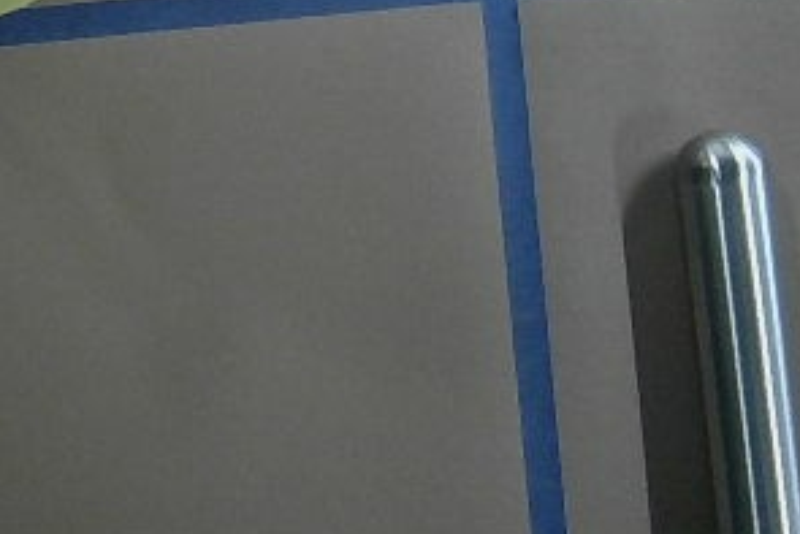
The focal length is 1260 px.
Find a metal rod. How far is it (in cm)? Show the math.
Location: (725, 180)
Edges: (718, 453), (796, 444)
Size in pixels = √((796 - 718)² + (453 - 444)²) = 79 px
Actual size ≈ 2.0 cm
Distance = focal length · actual size / size in pixels = 1260 · 2.0 / 79 = 31.9 cm
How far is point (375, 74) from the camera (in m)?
0.346
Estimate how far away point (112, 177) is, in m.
0.347
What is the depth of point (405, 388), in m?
0.347
